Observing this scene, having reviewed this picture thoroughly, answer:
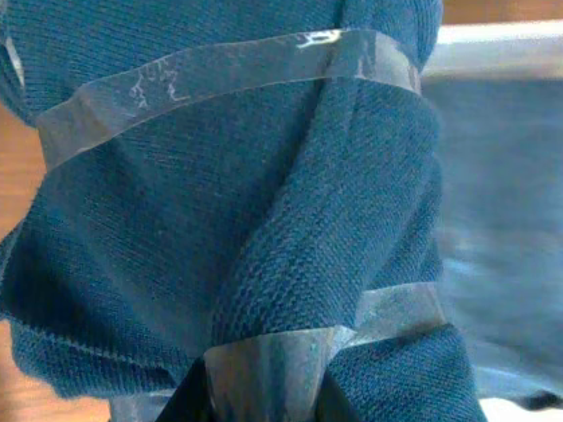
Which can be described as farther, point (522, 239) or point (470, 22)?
point (470, 22)

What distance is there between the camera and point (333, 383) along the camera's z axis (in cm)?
7.6

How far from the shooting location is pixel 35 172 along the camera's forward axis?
1.127ft

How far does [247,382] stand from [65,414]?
12.98 inches

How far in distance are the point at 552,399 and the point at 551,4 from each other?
39.8 centimetres

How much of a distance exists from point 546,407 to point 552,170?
0.169 meters

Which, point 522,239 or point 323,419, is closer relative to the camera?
point 323,419

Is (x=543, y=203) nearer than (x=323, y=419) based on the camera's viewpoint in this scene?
No

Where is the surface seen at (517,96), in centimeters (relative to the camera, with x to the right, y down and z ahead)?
(17.2, -8.4, 32.5)

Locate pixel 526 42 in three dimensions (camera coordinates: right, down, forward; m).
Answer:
(0.162, -0.112, 0.297)

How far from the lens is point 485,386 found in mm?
292

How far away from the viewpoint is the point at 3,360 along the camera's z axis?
322 millimetres

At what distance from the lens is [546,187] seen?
326 millimetres

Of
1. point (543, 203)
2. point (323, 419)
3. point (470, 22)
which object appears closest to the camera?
point (323, 419)

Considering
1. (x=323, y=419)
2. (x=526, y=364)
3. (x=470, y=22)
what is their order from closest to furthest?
(x=323, y=419) < (x=526, y=364) < (x=470, y=22)

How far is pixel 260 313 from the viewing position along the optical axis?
74 millimetres

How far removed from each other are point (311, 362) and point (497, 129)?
0.298 metres

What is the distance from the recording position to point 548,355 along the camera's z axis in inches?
11.88

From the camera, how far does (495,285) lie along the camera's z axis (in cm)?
30.5

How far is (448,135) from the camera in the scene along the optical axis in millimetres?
309

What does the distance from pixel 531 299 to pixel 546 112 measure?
13.8cm

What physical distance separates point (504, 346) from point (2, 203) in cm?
38.7

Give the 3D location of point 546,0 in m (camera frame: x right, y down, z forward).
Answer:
(0.277, -0.220, 0.470)
